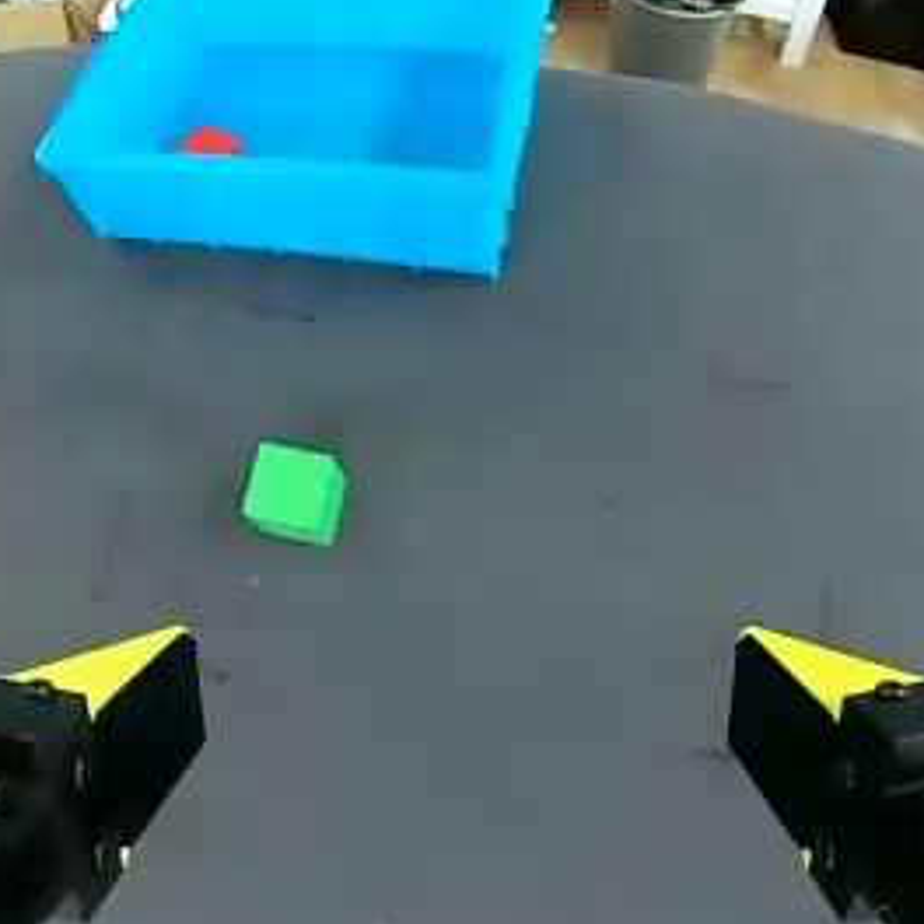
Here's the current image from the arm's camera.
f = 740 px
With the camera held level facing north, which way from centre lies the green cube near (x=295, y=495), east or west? west
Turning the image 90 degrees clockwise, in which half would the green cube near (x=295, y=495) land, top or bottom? top
